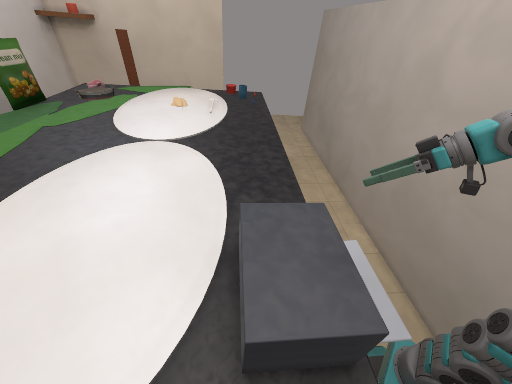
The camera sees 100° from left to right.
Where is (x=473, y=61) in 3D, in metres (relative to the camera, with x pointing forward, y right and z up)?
(1.062, 1.068, 0.641)

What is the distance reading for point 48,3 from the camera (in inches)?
87.14

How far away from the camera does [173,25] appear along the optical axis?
7.870ft

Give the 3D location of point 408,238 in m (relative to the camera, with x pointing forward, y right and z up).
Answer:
(1.452, 1.024, -0.312)

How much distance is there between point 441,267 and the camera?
122.1 cm

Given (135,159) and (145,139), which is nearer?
(135,159)

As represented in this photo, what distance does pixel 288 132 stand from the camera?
3.62m

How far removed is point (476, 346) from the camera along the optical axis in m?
0.52

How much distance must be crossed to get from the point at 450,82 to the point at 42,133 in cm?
235.8

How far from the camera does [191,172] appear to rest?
3.362ft

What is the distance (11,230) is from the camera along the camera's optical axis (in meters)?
0.69

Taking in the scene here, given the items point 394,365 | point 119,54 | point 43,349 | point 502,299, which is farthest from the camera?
point 119,54

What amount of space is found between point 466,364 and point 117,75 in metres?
3.58

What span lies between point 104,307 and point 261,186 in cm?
70.2

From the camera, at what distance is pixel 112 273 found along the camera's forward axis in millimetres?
600

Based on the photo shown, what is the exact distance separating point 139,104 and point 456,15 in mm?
2102

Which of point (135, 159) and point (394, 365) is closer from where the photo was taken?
point (394, 365)

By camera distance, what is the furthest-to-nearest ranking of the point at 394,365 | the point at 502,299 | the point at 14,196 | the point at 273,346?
the point at 502,299, the point at 14,196, the point at 394,365, the point at 273,346

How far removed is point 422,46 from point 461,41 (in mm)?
266

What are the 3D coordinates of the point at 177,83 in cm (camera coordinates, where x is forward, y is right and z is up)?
(275.2, -99.8, 138.0)

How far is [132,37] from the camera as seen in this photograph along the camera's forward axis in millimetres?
2435

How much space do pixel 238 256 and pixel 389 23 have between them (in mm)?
2053
